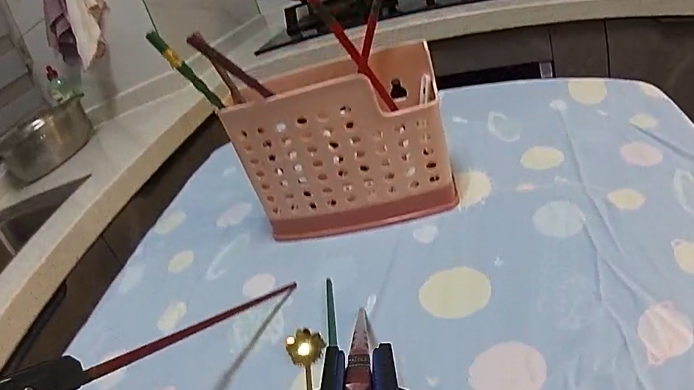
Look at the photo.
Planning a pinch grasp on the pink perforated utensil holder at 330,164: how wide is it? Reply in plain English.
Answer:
17.9 cm, roughly.
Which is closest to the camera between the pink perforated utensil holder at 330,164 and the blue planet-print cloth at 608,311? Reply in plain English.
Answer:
I'd say the blue planet-print cloth.
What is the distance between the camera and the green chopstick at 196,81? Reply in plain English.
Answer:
Maybe 33.8 cm.
